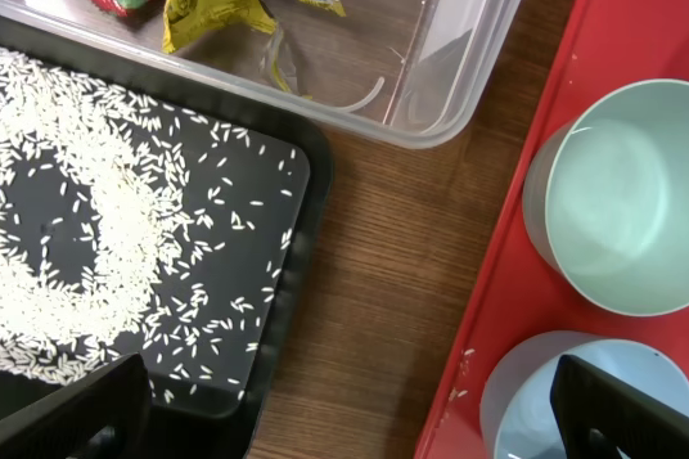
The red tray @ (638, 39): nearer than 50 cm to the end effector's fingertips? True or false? true
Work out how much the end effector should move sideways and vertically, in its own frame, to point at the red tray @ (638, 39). right: 16.9 cm and up: 6.6 cm
